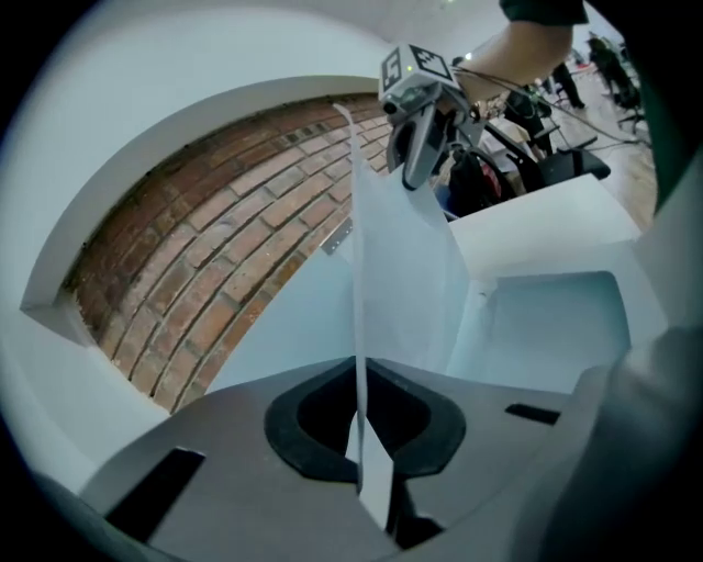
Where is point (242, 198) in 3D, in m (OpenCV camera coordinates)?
(-0.256, -0.190, 0.316)

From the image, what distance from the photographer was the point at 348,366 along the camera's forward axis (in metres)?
0.092

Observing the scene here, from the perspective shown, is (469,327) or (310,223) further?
(310,223)

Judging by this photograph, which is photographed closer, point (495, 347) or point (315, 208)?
point (495, 347)

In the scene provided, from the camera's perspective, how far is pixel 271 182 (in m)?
0.355

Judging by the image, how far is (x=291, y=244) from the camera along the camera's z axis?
36.8cm

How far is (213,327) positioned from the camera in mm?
262

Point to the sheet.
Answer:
(401, 263)

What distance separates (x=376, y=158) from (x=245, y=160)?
0.465 metres

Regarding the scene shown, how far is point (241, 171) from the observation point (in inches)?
12.43

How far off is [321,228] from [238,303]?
10.26 inches

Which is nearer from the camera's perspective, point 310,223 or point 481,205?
point 310,223

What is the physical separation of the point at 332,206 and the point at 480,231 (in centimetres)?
40.7

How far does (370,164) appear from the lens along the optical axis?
53.9cm

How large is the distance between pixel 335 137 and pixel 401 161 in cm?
46.8

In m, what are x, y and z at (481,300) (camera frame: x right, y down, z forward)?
(0.234, 0.036, 0.260)

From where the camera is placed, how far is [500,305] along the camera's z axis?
0.734 feet

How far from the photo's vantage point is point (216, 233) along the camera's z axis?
285 millimetres
